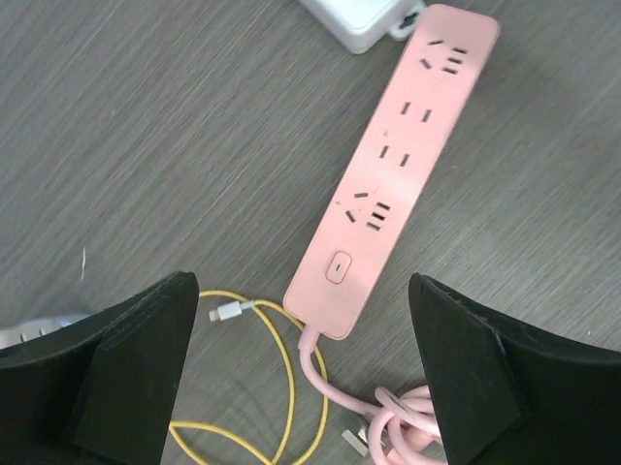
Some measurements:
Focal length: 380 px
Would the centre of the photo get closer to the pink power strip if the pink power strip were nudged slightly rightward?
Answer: No.
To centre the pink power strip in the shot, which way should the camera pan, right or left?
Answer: Right.
